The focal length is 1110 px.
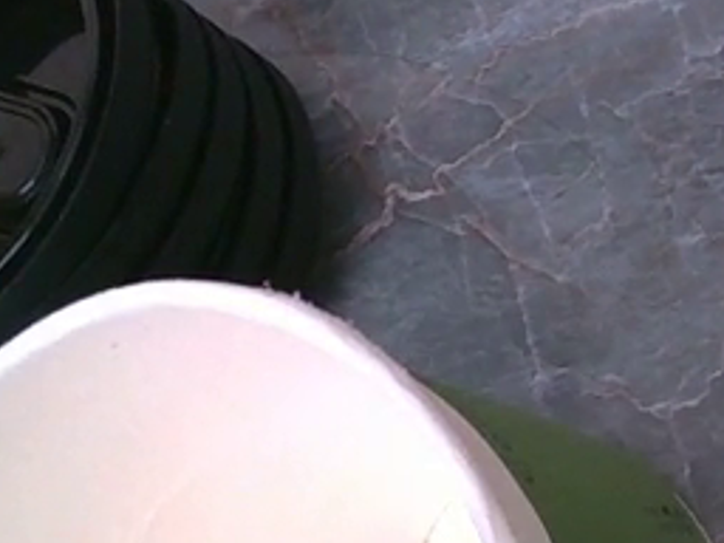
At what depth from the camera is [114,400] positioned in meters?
0.137

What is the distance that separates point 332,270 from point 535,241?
0.048 metres

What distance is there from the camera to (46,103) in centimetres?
22.2

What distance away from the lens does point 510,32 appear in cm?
23.2

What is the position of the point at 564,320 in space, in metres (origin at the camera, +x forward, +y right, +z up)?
(0.212, 0.039, -0.010)

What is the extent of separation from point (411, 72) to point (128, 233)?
0.266 feet

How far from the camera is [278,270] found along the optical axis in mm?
213

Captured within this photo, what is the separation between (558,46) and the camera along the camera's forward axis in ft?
0.739

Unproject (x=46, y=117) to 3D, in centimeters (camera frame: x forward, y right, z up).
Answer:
(21.9, -5.8, 2.9)

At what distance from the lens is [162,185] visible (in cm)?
19.2

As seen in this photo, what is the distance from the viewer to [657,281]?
203 millimetres

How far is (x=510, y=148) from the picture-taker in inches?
8.92

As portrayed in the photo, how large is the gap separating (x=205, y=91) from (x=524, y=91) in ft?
0.218

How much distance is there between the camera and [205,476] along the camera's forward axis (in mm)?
150

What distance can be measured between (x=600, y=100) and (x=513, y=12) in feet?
0.099

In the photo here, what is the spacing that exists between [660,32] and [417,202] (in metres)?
0.062

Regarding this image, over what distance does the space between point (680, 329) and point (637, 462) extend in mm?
33

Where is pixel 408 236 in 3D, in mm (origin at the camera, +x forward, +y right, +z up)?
(235, 10, 7)
